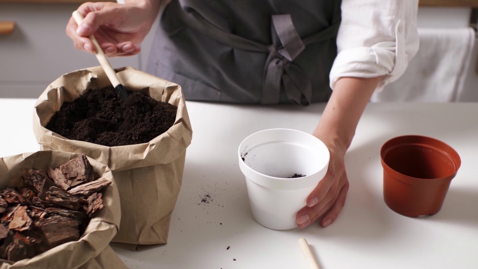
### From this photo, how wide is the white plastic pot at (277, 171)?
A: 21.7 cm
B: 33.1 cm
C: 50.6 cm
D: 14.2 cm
D

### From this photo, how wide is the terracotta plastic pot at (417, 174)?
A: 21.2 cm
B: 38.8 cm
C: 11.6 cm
C

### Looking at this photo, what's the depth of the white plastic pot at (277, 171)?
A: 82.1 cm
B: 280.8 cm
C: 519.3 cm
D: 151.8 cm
A

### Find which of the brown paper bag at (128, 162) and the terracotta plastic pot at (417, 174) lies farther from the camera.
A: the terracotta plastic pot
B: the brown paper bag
A

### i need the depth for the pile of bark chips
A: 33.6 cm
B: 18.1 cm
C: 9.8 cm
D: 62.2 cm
D

